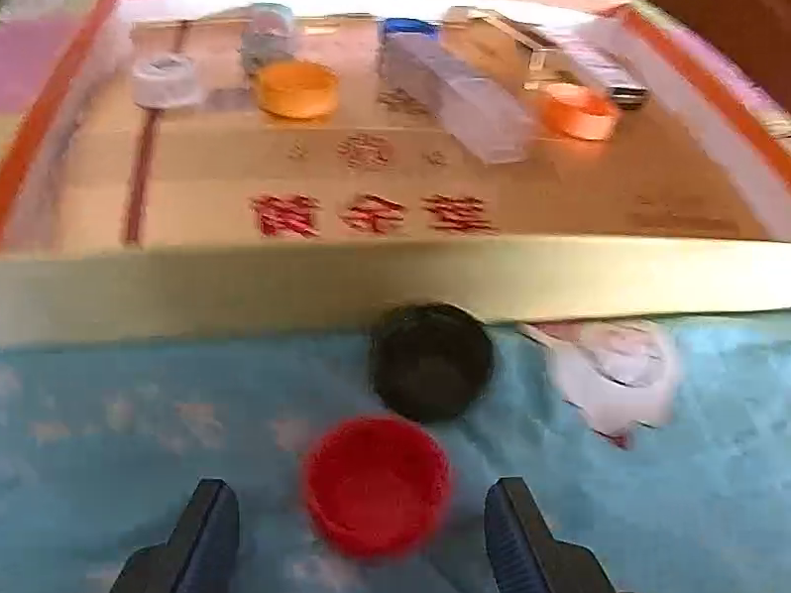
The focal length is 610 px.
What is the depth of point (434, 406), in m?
0.141
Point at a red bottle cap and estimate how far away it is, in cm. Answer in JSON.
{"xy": [378, 498], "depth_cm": 12.6}
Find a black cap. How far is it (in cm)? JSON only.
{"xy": [432, 359], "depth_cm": 14.5}
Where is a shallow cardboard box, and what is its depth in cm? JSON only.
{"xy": [422, 288], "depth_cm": 15.1}
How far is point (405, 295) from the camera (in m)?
0.153
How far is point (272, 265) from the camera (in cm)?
13.8
